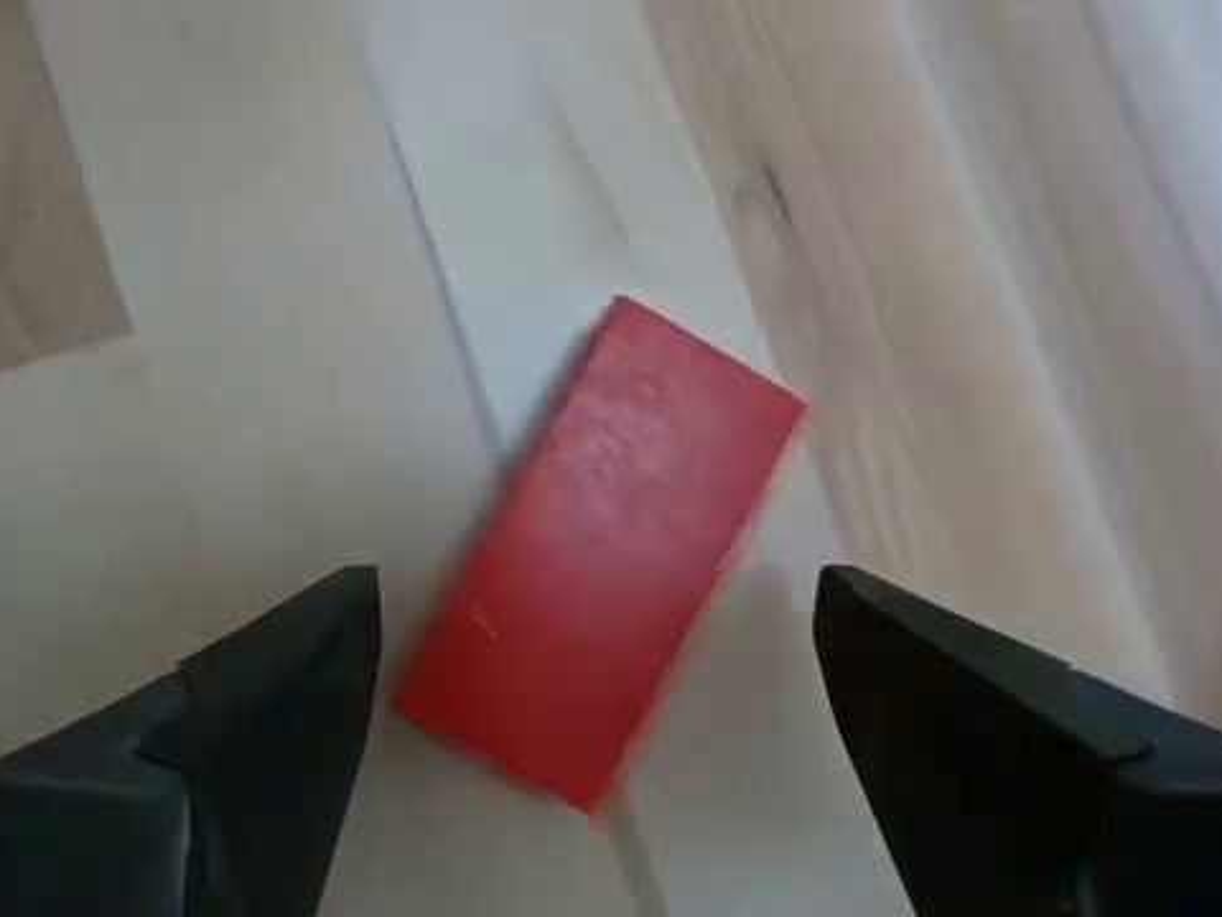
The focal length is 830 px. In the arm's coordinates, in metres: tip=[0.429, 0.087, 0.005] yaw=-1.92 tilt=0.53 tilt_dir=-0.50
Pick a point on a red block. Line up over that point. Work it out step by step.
Red block: pixel (584, 584)
Spot straight below the gripper: (598, 606)
Error right in the picture ≈ -0.003 m
Error up in the picture ≈ 0.002 m
Picture right, in the arm's axes = (cos(yaw), sin(yaw)) = (cos(-1.92), sin(-1.92)) = (-0.342, -0.940)
Picture up, in the arm's axes = (-sin(yaw), cos(yaw)) = (0.940, -0.342)
Move = error right × picture right + error up × picture up = -0.003 × (-0.342, -0.940) + 0.002 × (0.940, -0.342) = (0.003, 0.002) m
Goal = tip + move = (0.429, 0.087) + (0.003, 0.002) = (0.432, 0.089) m
Distance to move = √(0.003² + 0.002²) = 0.004 m
Lined up before the move (within 0.02 m)? 0.004 < 0.02, so yes
